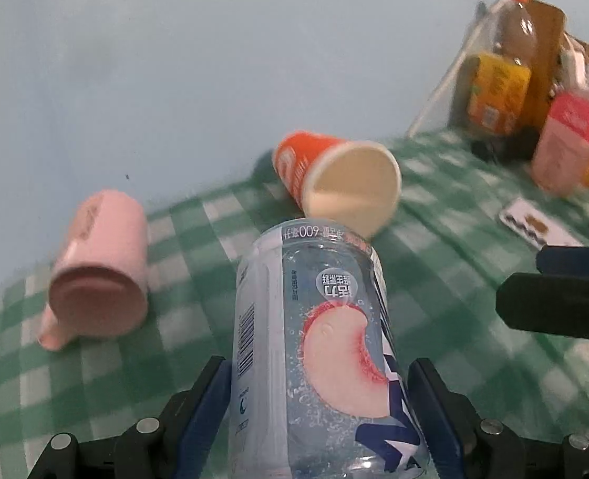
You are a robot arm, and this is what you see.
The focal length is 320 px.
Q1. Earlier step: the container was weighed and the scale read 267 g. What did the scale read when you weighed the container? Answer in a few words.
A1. 267 g

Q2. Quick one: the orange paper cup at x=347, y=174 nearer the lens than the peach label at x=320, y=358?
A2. No

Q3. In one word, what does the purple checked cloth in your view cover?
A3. Table (the cloth is green, not purple)

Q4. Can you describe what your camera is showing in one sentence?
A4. A drink container with a fruit picture on it is between dark gripper fingers, above a green checked tablecloth with a pink cup and an orange cup lying on their sides.

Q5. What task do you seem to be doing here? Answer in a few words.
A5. Picking up a drink container

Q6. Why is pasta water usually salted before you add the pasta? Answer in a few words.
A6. To season the pasta

